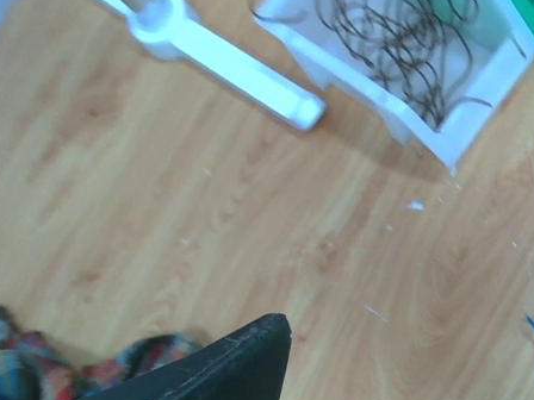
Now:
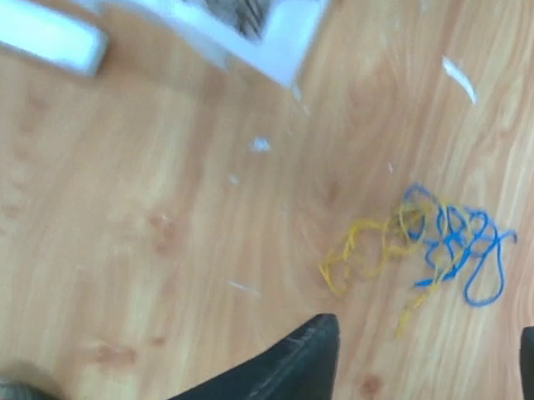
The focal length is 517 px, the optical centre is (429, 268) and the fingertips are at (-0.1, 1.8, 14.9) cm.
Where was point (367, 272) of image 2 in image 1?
[477, 322]
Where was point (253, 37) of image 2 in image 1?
[432, 125]
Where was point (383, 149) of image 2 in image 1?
[511, 228]
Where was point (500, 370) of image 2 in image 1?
out of view
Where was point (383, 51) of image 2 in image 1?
[528, 152]
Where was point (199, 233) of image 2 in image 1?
[353, 263]
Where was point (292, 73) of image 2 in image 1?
[456, 157]
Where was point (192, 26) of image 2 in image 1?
[390, 110]
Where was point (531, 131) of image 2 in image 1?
out of view
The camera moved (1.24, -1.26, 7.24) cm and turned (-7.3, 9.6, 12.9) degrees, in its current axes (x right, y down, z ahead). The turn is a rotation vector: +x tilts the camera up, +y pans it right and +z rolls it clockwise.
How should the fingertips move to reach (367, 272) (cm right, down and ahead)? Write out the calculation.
In image 1: (477, 322)
Lens distortion: small
Corrected for the turn = (477, 322) rotated by (7.3, -9.6, -12.9) degrees = (394, 254)
Parallax in x = 394 − 367 = 27 px
Pixels from centre = 394 − 429 = -35 px
Depth = (focal length × move right − pixels from centre × move ahead) ÷ parallax = (517 × 1.24 − (-35) × 7.24) ÷ 27 = (641.08 − (-253.4)) ÷ 27 = 894.48 ÷ 27 = 33.1 cm
Right of the camera = (x − centre x) × depth ÷ focal length = (367 − 429) × 33.1 ÷ 517 = -4.0 cm
Down from the camera = (y − centre y) × depth ÷ focal length = (272 − 268) × 33.1 ÷ 517 = 0.3 cm
Offset = (right, down, depth) − fingertips = (-4.0, 0.3, 33.1) − (-0.1, 1.8, 14.9) = (-3.9, -1.5, 18.2) cm
Would the fingertips close on that exact spot? no
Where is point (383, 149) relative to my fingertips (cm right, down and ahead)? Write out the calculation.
In image 1: (511, 228)
Lens distortion: small
Corrected for the turn = (511, 228) rotated by (7.3, -9.6, -12.9) degrees = (407, 154)
Parallax in x = 407 − 383 = 24 px
Pixels from centre = 407 − 429 = -22 px
Depth = (focal length × move right − pixels from centre × move ahead) ÷ parallax = (517 × 1.24 − (-22) × 7.24) ÷ 24 = (641.08 − (-159.28)) ÷ 24 = 800.36 ÷ 24 = 33.3 cm
Right of the camera = (x − centre x) × depth ÷ focal length = (383 − 429) × 33.3 ÷ 517 = -3.0 cm
Down from the camera = (y − centre y) × depth ÷ focal length = (149 − 268) × 33.3 ÷ 517 = -7.7 cm
Offset = (right, down, depth) − fingertips = (-3.0, -7.7, 33.3) − (-0.1, 1.8, 14.9) = (-2.9, -9.5, 18.4) cm
Would the fingertips close on that exact spot? no
